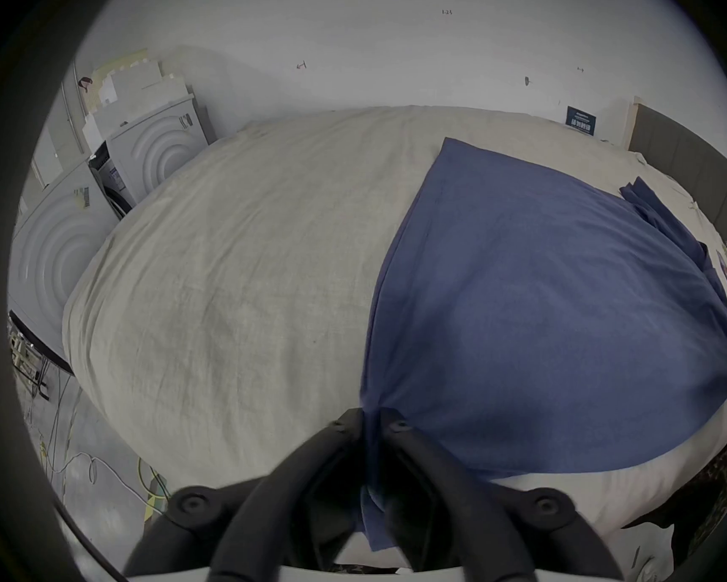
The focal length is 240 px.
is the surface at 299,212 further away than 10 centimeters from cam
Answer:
yes
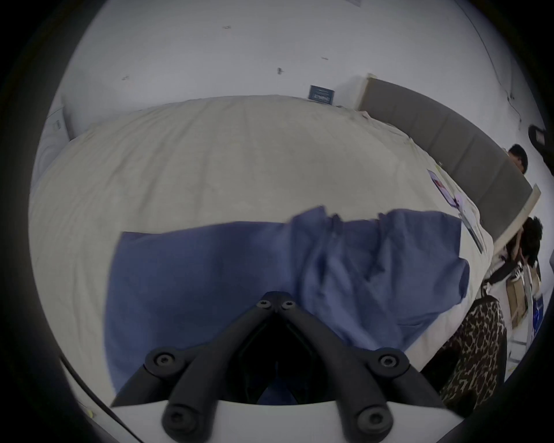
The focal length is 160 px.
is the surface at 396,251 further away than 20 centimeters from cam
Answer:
no
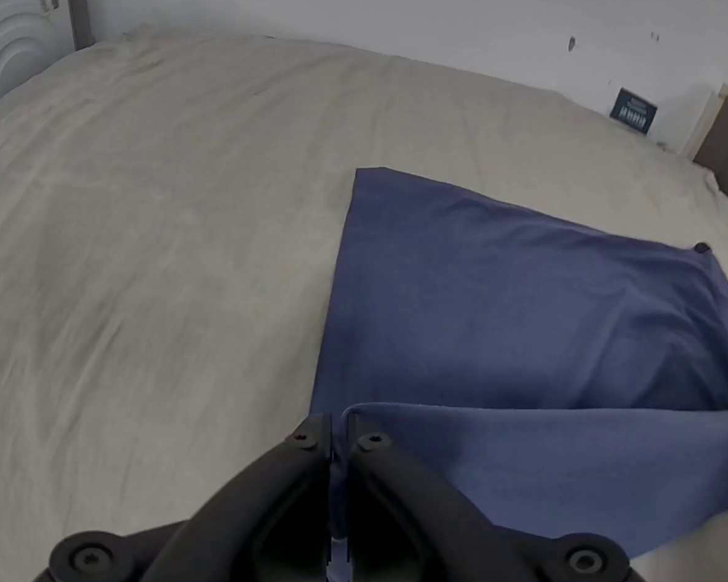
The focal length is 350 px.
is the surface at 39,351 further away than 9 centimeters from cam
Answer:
yes
